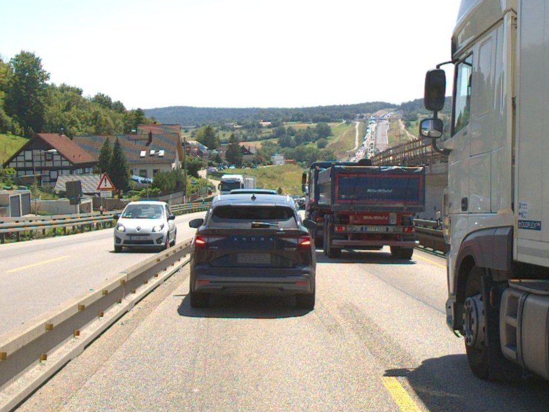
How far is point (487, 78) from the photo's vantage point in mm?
8086

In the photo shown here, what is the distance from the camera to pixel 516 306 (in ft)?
24.1

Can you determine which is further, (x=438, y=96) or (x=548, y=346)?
(x=438, y=96)

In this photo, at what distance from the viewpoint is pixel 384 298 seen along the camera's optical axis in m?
14.8

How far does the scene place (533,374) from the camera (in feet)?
23.7

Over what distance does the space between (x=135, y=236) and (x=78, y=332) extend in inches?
757

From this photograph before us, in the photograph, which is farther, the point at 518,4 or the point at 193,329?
the point at 193,329

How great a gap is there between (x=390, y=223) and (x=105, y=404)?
18.6 meters

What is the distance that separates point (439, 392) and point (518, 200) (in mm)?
1696

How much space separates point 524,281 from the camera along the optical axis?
7.18m

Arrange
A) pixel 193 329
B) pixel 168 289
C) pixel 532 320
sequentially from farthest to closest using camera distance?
pixel 168 289, pixel 193 329, pixel 532 320

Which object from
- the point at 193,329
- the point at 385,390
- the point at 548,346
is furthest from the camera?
the point at 193,329

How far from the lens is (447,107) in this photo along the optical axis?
8.88 metres

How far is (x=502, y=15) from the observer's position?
7.50m

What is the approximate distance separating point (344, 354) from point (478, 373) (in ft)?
4.97

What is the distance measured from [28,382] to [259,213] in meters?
5.72

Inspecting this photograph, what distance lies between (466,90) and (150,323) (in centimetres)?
488

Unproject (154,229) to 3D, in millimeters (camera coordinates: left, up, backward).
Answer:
(3698, -704, -28196)

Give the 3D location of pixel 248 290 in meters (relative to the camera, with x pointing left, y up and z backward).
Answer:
(0.34, -1.08, -12.34)

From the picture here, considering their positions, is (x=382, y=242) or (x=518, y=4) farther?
(x=382, y=242)

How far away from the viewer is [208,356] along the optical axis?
9040 millimetres

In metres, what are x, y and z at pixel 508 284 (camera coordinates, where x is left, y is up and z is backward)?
(-1.88, -0.60, -7.40)

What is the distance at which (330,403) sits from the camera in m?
7.04
